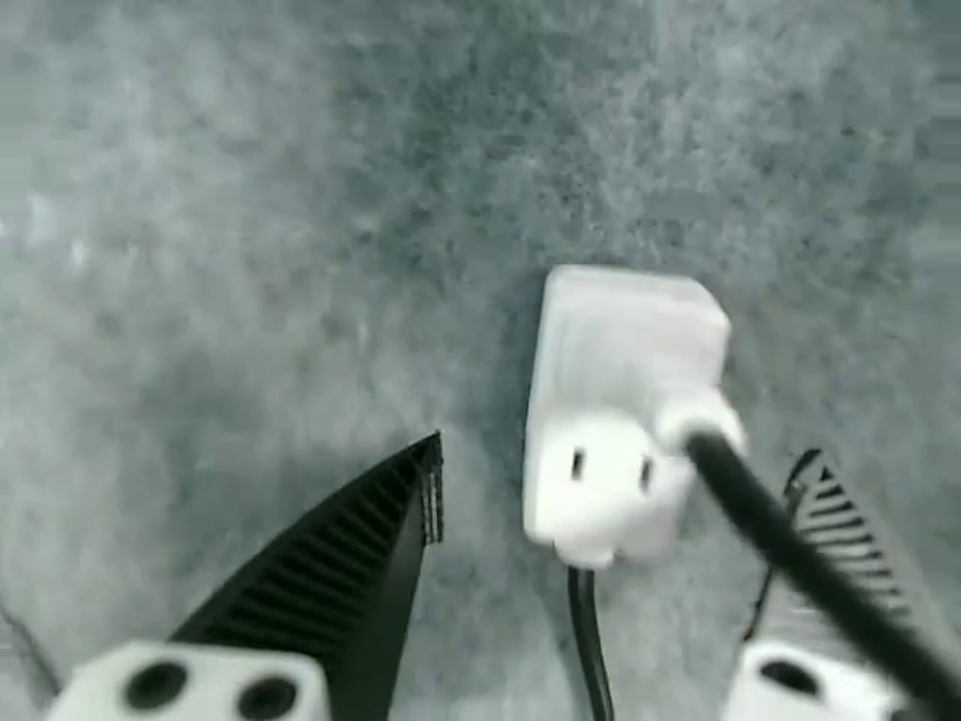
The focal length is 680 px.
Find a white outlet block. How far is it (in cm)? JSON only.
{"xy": [628, 341], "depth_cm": 11.2}
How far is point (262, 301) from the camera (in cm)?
13.4
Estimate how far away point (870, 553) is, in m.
0.092
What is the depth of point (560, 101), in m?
0.116
